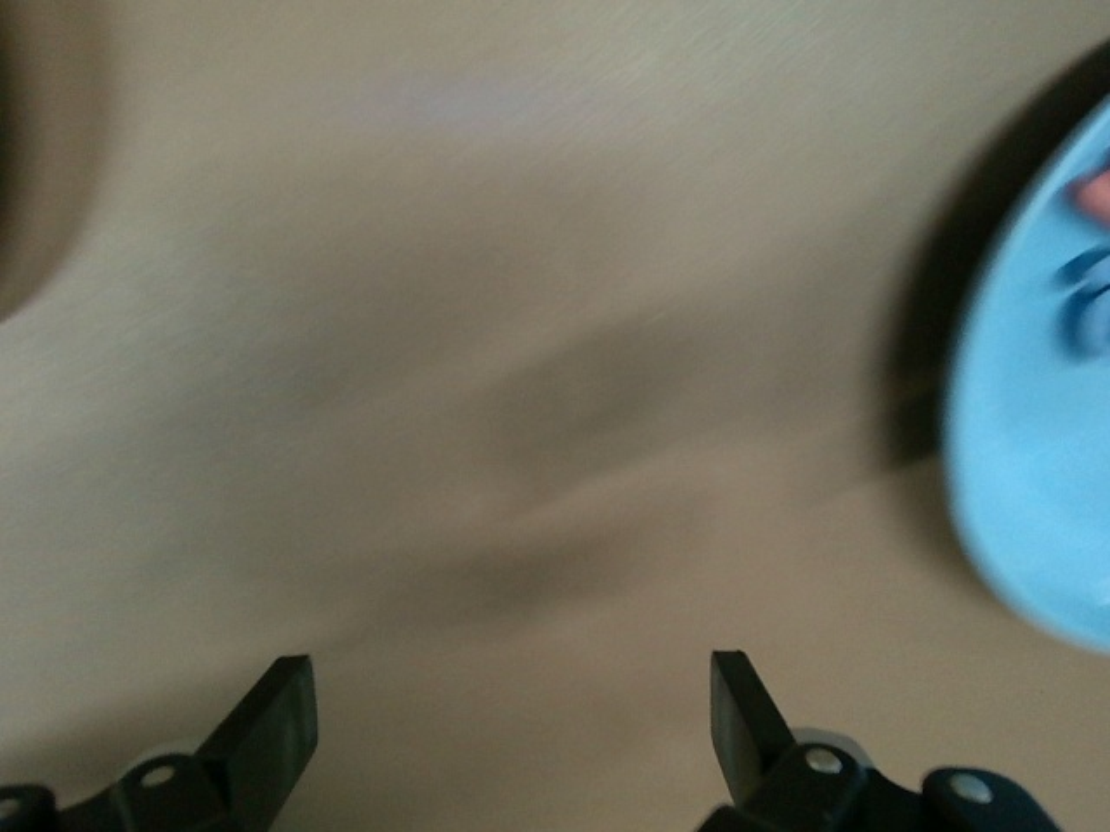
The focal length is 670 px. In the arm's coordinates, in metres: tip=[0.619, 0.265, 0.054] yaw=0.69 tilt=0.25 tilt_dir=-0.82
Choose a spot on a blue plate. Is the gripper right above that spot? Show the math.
Blue plate: at (1027, 408)
Where the gripper would land: (520, 541)
Error right in the image ≈ 0.155 m
Error up in the image ≈ 0.045 m
Image right, in the arm's axes = (cos(yaw), sin(yaw)) = (cos(0.69), sin(0.69)) = (0.771, 0.637)
Image up, in the arm's axes = (-sin(yaw), cos(yaw)) = (-0.637, 0.771)
Move = error right * image right + error up * image up = 0.155 * (0.771, 0.637) + 0.045 * (-0.637, 0.771) = (0.091, 0.133) m
Target = tip + move = (0.619, 0.265) + (0.091, 0.133) = (0.710, 0.398) m
Distance to move = sqrt(0.091^2 + 0.133^2) = 0.161 m
Lined up (within 0.02 m)? 0.161 >= 0.02, so no
